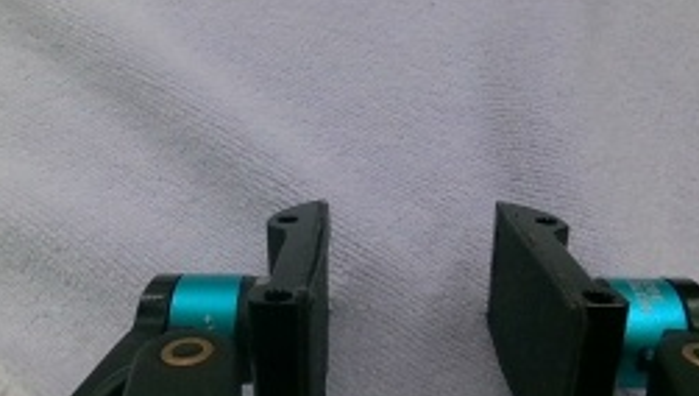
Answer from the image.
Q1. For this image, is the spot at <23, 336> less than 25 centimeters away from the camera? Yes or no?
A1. yes

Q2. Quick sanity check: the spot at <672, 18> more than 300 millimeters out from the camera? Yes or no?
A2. no

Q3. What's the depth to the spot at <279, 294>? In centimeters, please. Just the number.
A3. 7.3

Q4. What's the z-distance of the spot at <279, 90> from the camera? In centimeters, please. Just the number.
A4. 14.5

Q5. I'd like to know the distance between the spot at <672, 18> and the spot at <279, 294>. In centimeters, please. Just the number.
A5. 14.7

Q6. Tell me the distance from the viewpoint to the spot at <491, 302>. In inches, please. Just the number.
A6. 3.9

